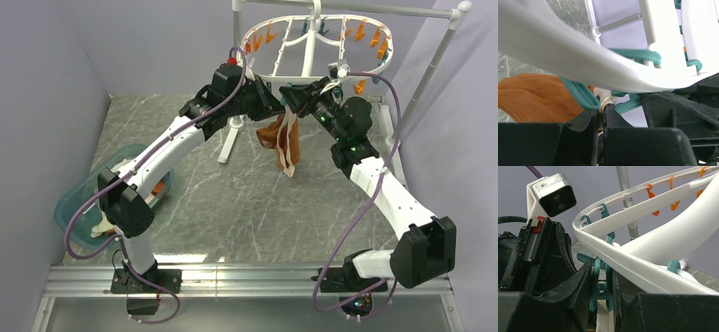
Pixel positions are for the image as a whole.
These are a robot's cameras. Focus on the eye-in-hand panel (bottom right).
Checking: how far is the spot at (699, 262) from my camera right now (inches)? 21.3 inches
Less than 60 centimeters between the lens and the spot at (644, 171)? Yes
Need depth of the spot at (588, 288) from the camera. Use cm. 8.5 centimeters
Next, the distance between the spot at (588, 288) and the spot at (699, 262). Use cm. 55.8 centimeters
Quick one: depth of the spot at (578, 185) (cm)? 75.4 centimeters
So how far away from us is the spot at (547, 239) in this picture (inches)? 6.6 inches
